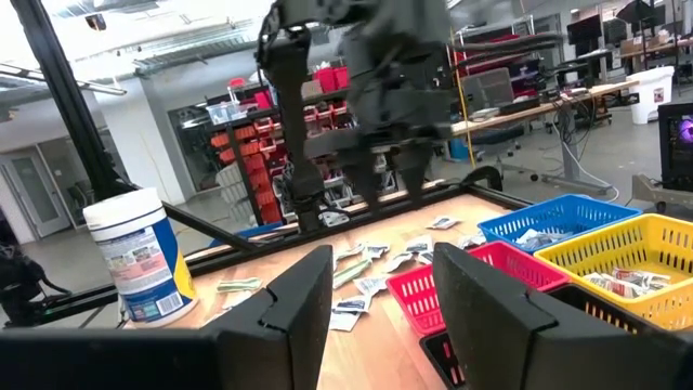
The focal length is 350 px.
Which way, and how far, should the hand shift sideways to be centered on the slotted yellow plastic tray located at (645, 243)?
A) left by 32.5 centimeters
B) right by 32.5 centimeters
B
Ignoring left-right and up-down, how far ahead of the fingers along the gripper's axis is the slotted yellow plastic tray?
A) 25.2 centimeters
B) 44.8 centimeters
C) 14.2 centimeters
D) 8.0 centimeters
A
